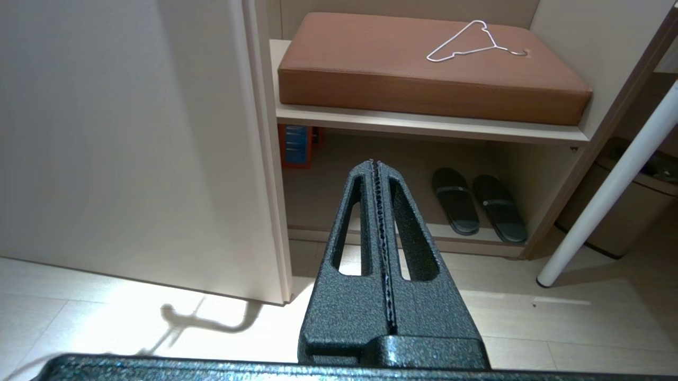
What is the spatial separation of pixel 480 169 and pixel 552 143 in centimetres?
46.3

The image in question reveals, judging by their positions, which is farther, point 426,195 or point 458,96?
point 426,195

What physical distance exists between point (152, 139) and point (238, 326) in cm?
49.9

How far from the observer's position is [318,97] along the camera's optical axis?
783 millimetres

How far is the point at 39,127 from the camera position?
2.009 feet

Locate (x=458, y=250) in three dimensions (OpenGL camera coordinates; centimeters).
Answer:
(35.3, -18.1, -101.0)

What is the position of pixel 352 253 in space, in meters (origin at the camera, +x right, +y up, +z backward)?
(0.040, -0.190, -1.018)

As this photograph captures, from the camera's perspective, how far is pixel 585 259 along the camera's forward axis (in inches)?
39.83

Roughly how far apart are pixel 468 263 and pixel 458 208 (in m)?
0.16

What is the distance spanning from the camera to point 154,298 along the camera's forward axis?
88.5 centimetres

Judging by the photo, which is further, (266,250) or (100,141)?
(266,250)

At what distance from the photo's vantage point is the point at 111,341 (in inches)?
31.70

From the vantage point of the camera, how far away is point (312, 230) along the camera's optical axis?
1.02 m

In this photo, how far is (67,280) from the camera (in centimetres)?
91.4

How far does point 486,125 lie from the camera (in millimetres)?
764

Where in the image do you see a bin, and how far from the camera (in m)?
(625, 211), 0.921 m

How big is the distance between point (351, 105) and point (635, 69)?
0.55 metres

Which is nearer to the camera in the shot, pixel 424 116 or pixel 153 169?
pixel 153 169
